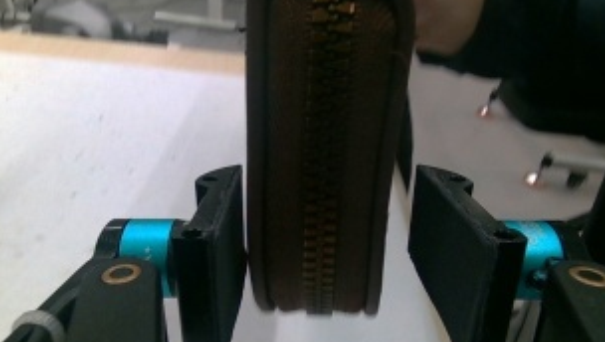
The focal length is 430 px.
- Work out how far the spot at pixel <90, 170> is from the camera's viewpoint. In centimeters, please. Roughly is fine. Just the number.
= 30
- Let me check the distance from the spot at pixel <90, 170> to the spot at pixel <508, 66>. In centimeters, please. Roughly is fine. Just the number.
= 31
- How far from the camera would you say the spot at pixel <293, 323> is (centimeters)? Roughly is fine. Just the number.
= 22
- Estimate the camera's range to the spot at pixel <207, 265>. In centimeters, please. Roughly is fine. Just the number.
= 8
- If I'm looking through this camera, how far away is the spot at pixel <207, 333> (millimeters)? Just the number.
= 80
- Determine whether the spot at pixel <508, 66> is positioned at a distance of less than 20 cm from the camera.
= Nope
